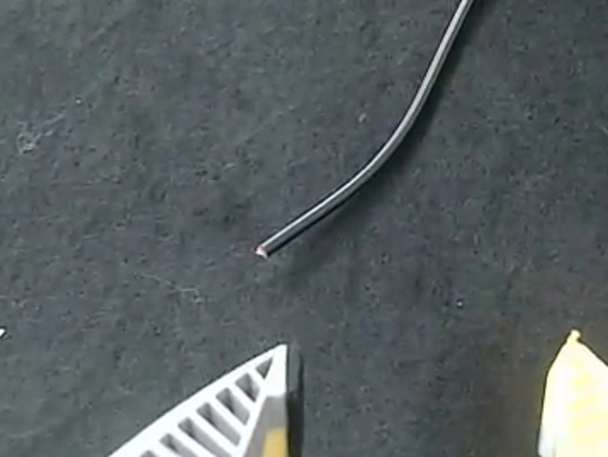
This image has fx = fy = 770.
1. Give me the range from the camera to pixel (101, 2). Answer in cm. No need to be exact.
22 centimeters
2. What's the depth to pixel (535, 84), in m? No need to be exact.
0.18 meters
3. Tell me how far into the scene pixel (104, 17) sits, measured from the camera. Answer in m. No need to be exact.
0.22 meters
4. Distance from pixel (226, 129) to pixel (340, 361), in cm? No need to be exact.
7 centimeters
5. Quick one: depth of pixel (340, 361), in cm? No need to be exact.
17 centimeters
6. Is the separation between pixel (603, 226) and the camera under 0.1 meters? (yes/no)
No
